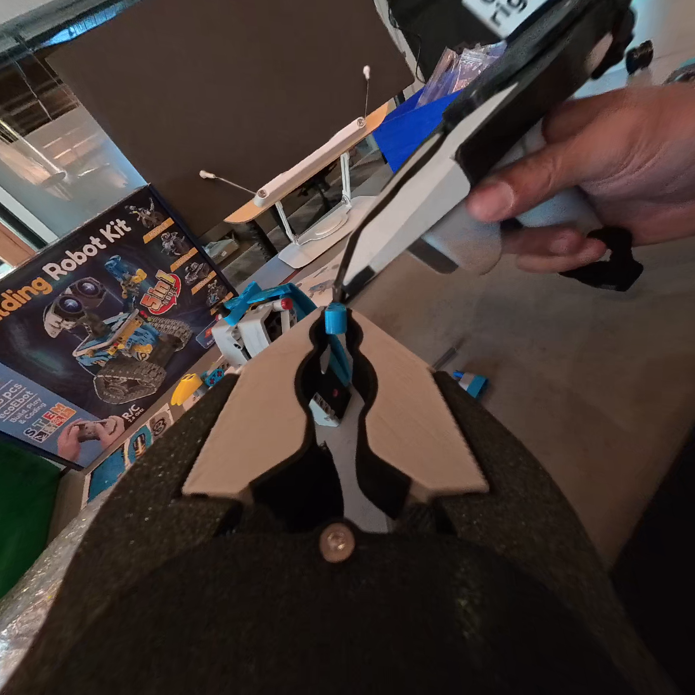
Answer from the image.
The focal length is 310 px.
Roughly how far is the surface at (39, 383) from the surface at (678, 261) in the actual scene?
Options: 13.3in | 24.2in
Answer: 24.2in
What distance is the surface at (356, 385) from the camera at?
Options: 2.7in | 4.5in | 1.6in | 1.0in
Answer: 4.5in
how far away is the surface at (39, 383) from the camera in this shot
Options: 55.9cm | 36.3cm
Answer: 36.3cm
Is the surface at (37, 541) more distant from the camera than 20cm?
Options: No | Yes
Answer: Yes
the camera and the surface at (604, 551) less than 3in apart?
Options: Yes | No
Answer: No
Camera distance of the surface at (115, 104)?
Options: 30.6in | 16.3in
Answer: 16.3in
